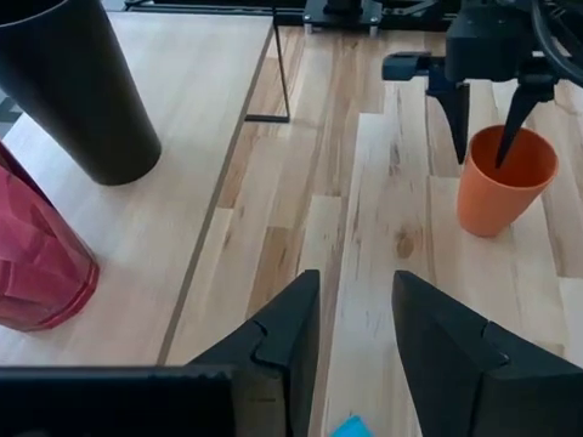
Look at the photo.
Which way could the matte orange cup seen at (x=498, y=189) slide in the image and risk hitting the black cup seen at (x=41, y=43), right or left?

Left

If someone who confuses left with right were asked to point at the object on the right here, which would they point at, the black cup seen at (x=41, y=43) or the matte orange cup seen at (x=498, y=189)?

The black cup

If the image is covered over from the top downward, is the black cup seen at (x=41, y=43) hidden before the matte orange cup seen at (x=498, y=189)?

Yes

If the camera focused exactly on the matte orange cup seen at (x=498, y=189), would the black cup seen at (x=41, y=43) be blurred because it lies in front of the focus or behind the focus?

In front of the focus

A rangefinder aimed at the black cup seen at (x=41, y=43) accidentally measured the matte orange cup seen at (x=498, y=189) instead. Is the resulting reading for the black cup seen at (x=41, y=43) too high or too low?

Too high

